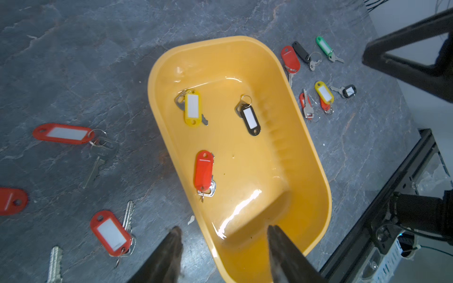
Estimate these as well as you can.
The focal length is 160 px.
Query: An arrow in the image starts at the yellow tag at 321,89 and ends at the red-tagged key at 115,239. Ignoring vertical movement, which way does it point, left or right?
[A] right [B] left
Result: B
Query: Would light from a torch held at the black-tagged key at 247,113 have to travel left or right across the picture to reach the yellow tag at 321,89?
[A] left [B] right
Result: B
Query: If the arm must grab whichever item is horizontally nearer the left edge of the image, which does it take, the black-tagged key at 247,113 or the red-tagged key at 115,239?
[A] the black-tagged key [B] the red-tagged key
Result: B
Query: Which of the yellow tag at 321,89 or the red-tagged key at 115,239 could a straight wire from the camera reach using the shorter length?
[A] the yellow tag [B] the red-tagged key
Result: B
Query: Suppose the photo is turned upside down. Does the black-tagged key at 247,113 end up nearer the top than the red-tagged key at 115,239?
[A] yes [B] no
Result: B
